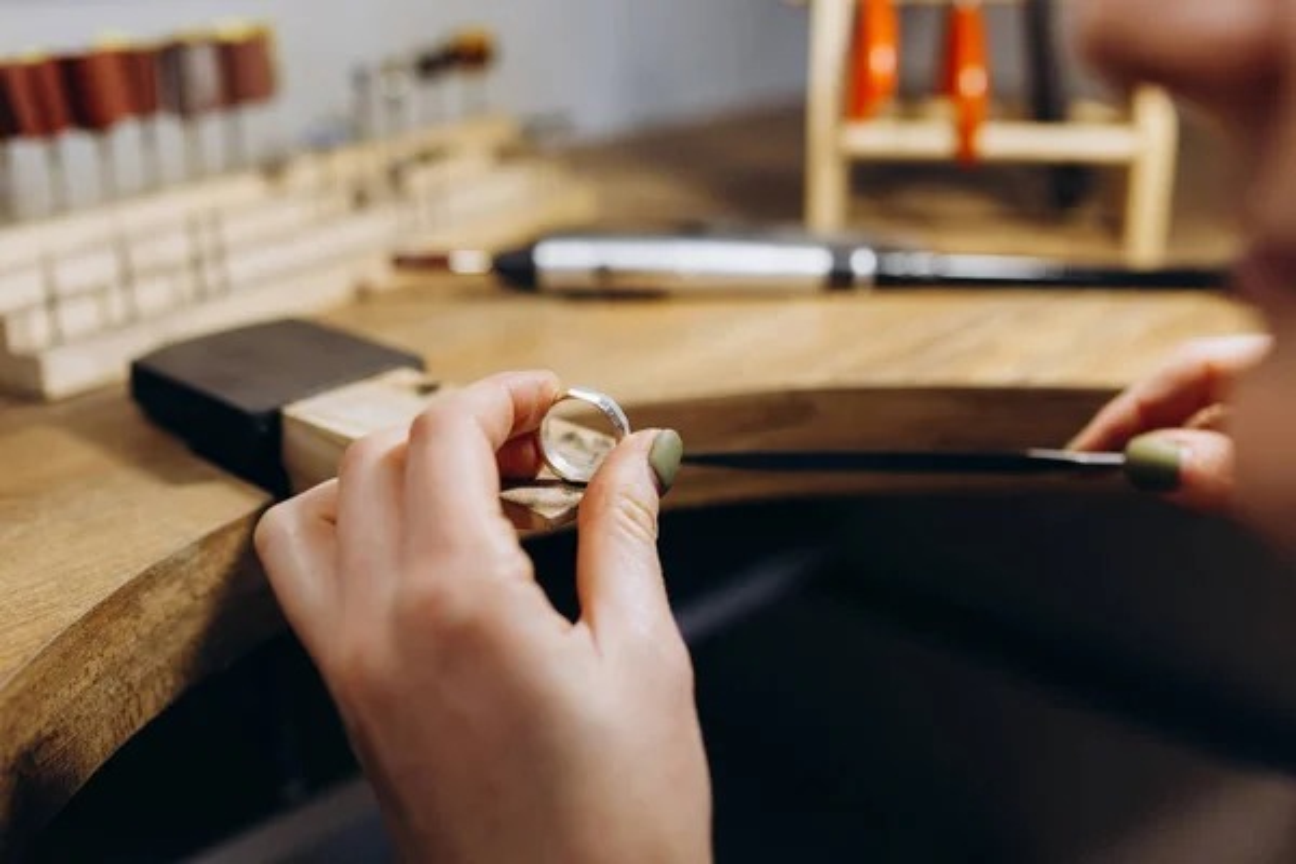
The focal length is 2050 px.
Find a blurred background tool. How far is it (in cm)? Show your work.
Location: (778, 264)
Opposite edges: (396, 264), (1225, 277)
Size in pixels = √((1225 - 396)² + (277 - 264)²) = 829 px
Physical size ≈ 26.5 cm
Distance from the camera = focal length · physical size / size in pixels = 2050 · 26.5 / 829 = 65.5 cm
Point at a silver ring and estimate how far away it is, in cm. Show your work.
Location: (592, 463)
Opposite edges: (556, 474), (608, 396)
Size in pixels = √((608 - 556)² + (474 - 396)²) = 94 px
Physical size ≈ 2.1 cm
Distance from the camera = focal length · physical size / size in pixels = 2050 · 2.1 / 94 = 45.8 cm
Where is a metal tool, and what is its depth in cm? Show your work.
Location: (916, 463)
Opposite edges: (683, 459), (1124, 463)
Size in pixels = √((1124 - 683)² + (463 - 459)²) = 441 px
Physical size ≈ 11.1 cm
Distance from the camera = focal length · physical size / size in pixels = 2050 · 11.1 / 441 = 51.6 cm
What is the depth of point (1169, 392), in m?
0.524
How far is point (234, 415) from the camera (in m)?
0.514
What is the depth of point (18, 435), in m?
0.546
